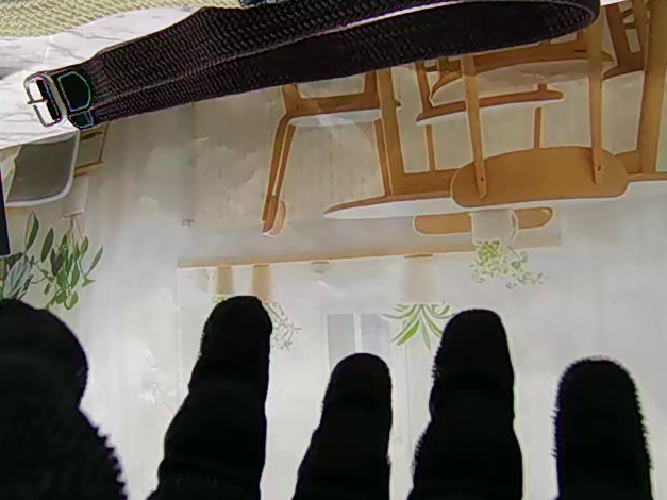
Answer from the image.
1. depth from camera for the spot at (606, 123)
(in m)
The camera is 0.626 meters from the spot at (606, 123).
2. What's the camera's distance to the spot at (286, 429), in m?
0.729 meters.
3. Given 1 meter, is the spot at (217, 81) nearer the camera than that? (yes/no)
Yes.
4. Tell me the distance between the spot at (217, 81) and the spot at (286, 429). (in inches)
18.4 inches or so.
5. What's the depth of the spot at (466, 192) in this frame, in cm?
The depth is 66.5 centimeters.
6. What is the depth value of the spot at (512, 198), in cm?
Maybe 64.9 centimeters.
